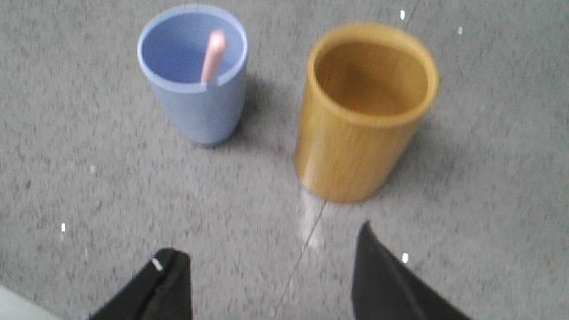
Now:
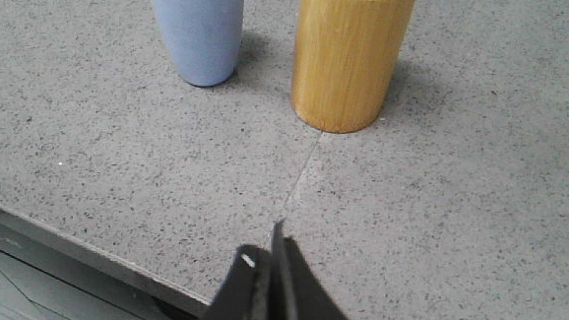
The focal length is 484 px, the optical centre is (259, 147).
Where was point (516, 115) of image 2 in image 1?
[526, 184]
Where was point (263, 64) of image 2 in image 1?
[267, 117]
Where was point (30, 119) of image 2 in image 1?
[29, 183]
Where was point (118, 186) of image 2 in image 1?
[120, 265]
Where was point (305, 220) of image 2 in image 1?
[306, 307]
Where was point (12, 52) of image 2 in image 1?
[7, 99]
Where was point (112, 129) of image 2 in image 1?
[112, 196]
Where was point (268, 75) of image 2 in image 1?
[271, 130]
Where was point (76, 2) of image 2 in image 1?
[71, 34]
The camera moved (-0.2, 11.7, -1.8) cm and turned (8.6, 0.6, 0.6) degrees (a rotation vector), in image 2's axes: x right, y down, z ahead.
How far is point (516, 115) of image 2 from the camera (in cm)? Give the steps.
Same point in image 1: (526, 184)
Lens distortion: small
Corrected for the turn = (526, 184) rotated by (-8.6, -0.6, -0.6) degrees = (526, 255)
Disparity in y = 255 - 115 = 140 px
Pixels from centre = 255 - 147 = 108 px
Depth = (focal length * move down - pixels from centre * move ahead) / disparity = (484 * 11.7 - 108 * (-1.8)) / 140 = (5662.8 - (-194.4)) / 140 = 5857.2 / 140 = 41.8 cm
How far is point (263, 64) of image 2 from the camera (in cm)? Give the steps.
Same point in image 1: (267, 117)
Lens distortion: small
Corrected for the turn = (267, 117) rotated by (-8.6, -0.6, -0.6) degrees = (262, 190)
Disparity in y = 190 - 64 = 126 px
Pixels from centre = 190 - 147 = 43 px
Depth = (focal length * move down - pixels from centre * move ahead) / disparity = (484 * 11.7 - 43 * (-1.8)) / 126 = (5662.8 - (-77.4)) / 126 = 5740.2 / 126 = 45.6 cm
